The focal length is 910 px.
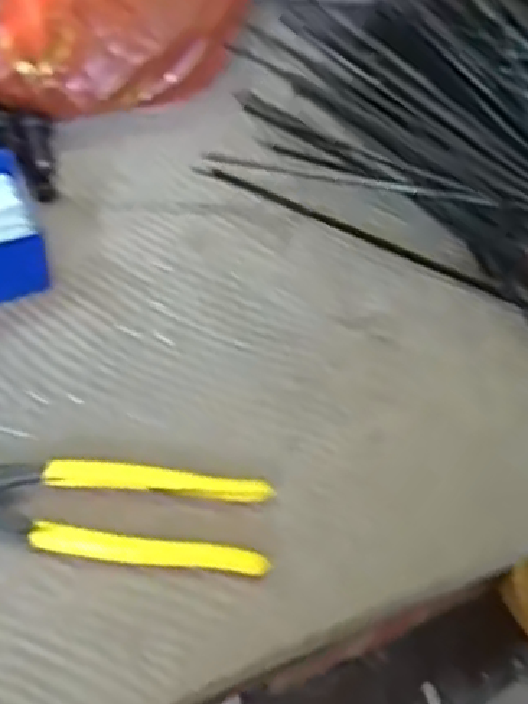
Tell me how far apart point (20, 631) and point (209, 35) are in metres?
0.415

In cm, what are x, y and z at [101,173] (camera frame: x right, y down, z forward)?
(-10.6, -11.7, 58.4)

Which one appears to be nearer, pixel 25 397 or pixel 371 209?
pixel 25 397

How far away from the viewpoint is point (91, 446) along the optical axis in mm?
443

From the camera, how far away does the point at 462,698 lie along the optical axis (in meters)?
1.226

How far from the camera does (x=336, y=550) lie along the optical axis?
1.383 ft

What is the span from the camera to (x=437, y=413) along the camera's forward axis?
0.475m

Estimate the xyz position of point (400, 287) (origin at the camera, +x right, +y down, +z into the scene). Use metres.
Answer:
(0.079, -0.038, 0.536)

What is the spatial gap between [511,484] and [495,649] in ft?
2.890

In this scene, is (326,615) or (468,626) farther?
(468,626)

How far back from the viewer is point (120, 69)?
0.578 meters

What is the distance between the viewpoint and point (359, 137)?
1.968ft

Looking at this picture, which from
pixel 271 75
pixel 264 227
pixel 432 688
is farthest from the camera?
pixel 432 688

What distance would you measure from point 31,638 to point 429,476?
19.8cm

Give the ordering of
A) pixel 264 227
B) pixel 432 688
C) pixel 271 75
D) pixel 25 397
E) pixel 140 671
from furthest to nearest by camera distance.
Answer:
pixel 432 688 > pixel 271 75 > pixel 264 227 > pixel 25 397 > pixel 140 671

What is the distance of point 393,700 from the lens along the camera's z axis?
1235mm

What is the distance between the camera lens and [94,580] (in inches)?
15.95

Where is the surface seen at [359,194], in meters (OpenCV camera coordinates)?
(0.060, -0.100, 0.573)

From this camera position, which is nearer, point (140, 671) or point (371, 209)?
point (140, 671)

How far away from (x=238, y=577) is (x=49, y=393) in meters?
0.134

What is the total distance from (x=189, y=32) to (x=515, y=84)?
0.215m

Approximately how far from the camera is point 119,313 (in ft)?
1.642

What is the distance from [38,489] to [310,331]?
0.175m
